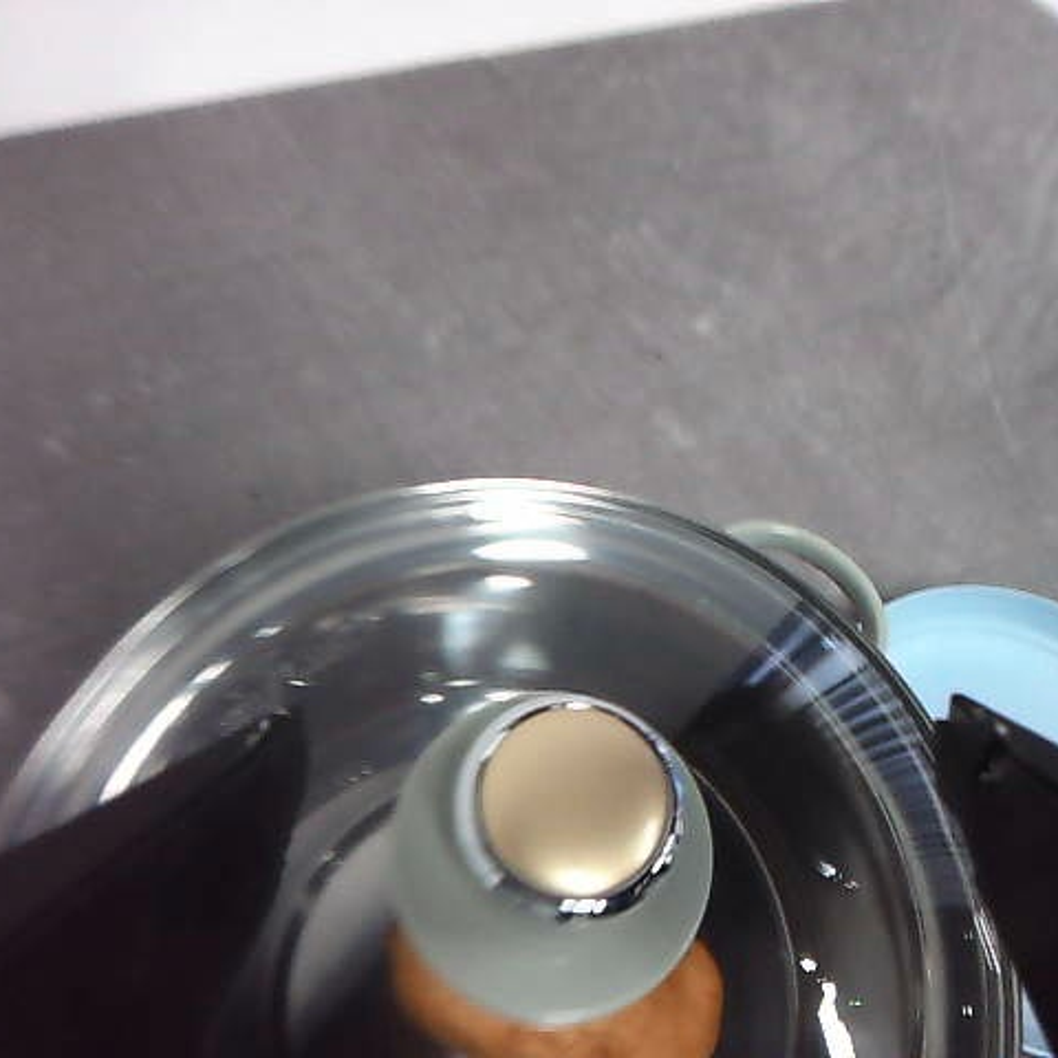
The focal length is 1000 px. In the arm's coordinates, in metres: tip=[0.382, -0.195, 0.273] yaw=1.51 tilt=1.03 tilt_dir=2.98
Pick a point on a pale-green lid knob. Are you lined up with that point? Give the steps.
Pale-green lid knob: pixel (554, 849)
Spot straight below the gripper: (561, 909)
Error right in the picture ≈ -0.002 m
Error up in the picture ≈ 0.010 m
Picture right, in the arm's axes = (cos(yaw), sin(yaw)) = (cos(1.51), sin(1.51)) = (0.061, 0.998)
Picture up, in the arm's axes = (-sin(yaw), cos(yaw)) = (-0.998, 0.061)
Move = error right · picture right + error up · picture up = -0.002 · (0.061, 0.998) + 0.010 · (-0.998, 0.061) = (-0.010, -0.001) m
New position = tip + move = (0.382, -0.195) + (-0.010, -0.001) = (0.372, -0.196) m
Distance to move = √((-0.010)² + (-0.001)²) = 0.010 m
Lined up (within 0.02 m)? 0.010 < 0.02, so yes
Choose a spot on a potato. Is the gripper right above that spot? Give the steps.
Potato: pixel (662, 1017)
Spot straight below the gripper: (561, 909)
Error right in the picture ≈ 0.037 m
Error up in the picture ≈ 0.001 m
Picture right, in the arm's axes = (cos(yaw), sin(yaw)) = (cos(1.51), sin(1.51)) = (0.061, 0.998)
Picture up, in the arm's axes = (-sin(yaw), cos(yaw)) = (-0.998, 0.061)
Move = error right · picture right + error up · picture up = 0.037 · (0.061, 0.998) + 0.001 · (-0.998, 0.061) = (0.001, 0.037) m
New position = tip + move = (0.382, -0.195) + (0.001, 0.037) = (0.383, -0.158) m
Distance to move = √(0.001² + 0.037²) = 0.037 m
Lined up (within 0.02 m)? 0.037 ≥ 0.02, so no
